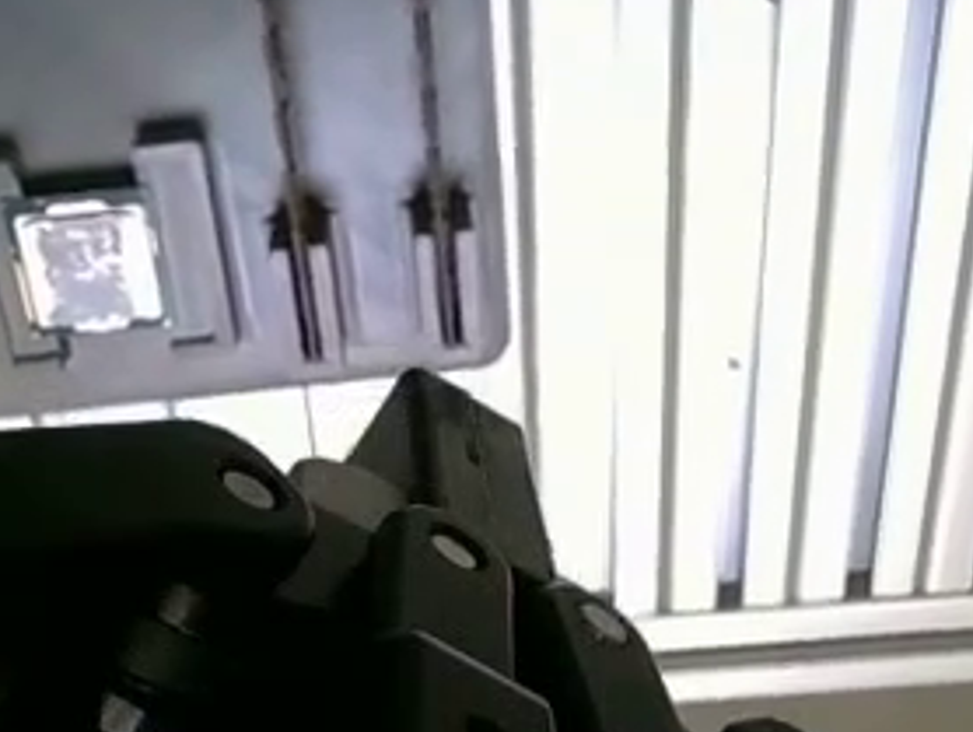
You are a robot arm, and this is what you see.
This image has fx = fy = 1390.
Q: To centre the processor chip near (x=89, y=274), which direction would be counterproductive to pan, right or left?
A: Right
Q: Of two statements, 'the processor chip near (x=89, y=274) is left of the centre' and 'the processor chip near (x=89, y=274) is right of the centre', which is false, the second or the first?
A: The second
